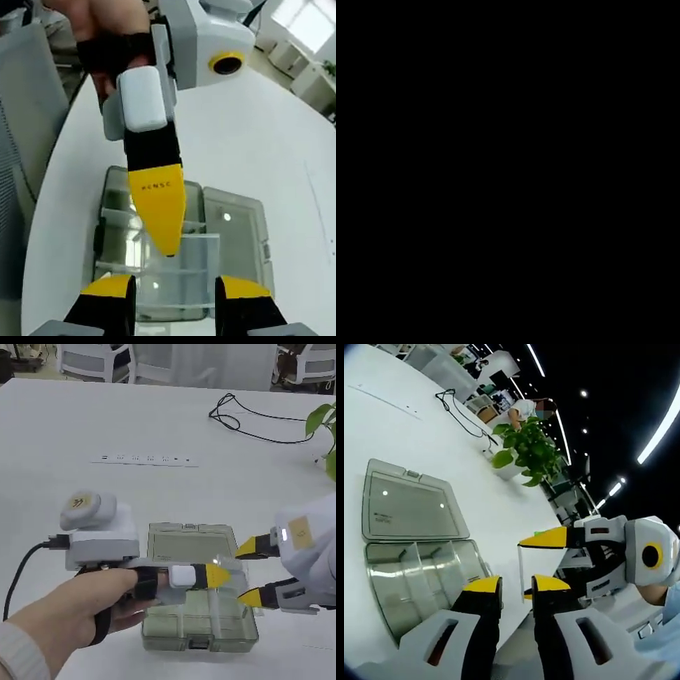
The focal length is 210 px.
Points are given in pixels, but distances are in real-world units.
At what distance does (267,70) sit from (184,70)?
404.4 cm

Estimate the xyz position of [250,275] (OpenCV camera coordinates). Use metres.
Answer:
(0.109, 0.141, 0.237)

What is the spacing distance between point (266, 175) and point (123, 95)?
37.2 cm

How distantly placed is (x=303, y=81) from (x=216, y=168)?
3796mm

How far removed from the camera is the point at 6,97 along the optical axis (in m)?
0.197

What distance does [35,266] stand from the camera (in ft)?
0.581

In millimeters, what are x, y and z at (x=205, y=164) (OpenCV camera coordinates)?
(63, -5, 346)

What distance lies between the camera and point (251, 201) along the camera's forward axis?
297 mm

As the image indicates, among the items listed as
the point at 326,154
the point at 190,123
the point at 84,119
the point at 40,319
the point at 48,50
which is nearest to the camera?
the point at 40,319

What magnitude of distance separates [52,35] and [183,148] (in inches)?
38.72

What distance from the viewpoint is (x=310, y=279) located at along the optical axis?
0.297 m

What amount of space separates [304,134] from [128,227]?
2.249 feet

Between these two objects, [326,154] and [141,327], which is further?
[326,154]

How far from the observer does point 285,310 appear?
0.806ft

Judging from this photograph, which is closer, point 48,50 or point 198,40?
point 198,40

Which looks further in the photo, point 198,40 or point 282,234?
point 282,234

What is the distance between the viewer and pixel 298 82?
304.2cm

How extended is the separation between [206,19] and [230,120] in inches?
14.27

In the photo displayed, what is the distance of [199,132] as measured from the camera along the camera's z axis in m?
0.386

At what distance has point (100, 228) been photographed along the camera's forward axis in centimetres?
18.8

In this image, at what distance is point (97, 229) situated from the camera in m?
0.190

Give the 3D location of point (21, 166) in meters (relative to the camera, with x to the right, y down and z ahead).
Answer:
(-0.208, -0.006, 0.245)

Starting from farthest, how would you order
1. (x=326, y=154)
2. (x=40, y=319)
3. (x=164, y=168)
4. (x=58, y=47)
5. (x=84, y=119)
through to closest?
1. (x=58, y=47)
2. (x=326, y=154)
3. (x=84, y=119)
4. (x=40, y=319)
5. (x=164, y=168)
